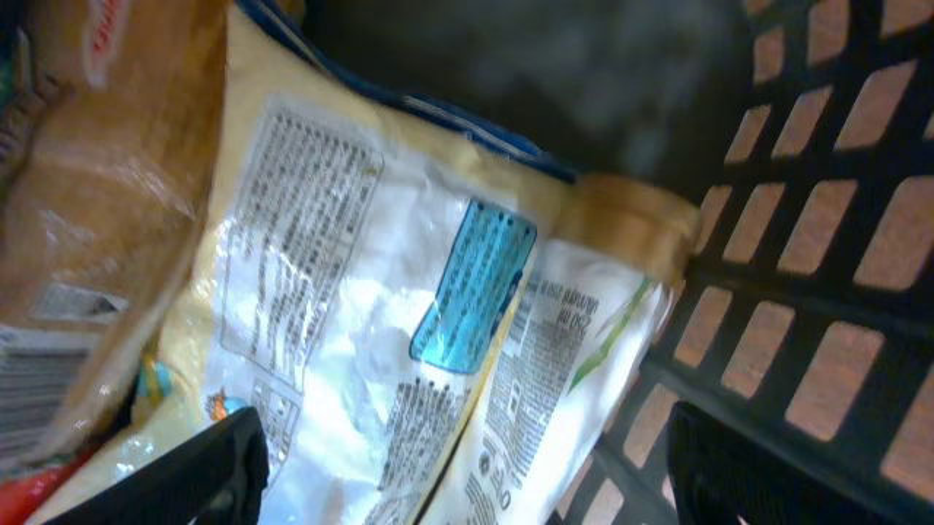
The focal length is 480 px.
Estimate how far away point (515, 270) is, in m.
0.171
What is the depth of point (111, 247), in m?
0.137
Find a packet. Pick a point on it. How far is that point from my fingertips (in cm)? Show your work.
Where the fingertips would meet: at (464, 431), depth: about 9.5 cm
Packet: at (610, 261), depth: about 15.2 cm
Ahead = object depth - fingertip depth = 15.2 - 9.5 = 5.7 cm
Right of the fingertips: about 4.6 cm
Down from the fingertips: about -3.4 cm
Distance = sqrt(ahead^2 + right^2 + down^2) = sqrt(5.7^2 + 4.6^2 + (-3.4)^2) = 8.1 cm
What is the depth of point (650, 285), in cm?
15.0
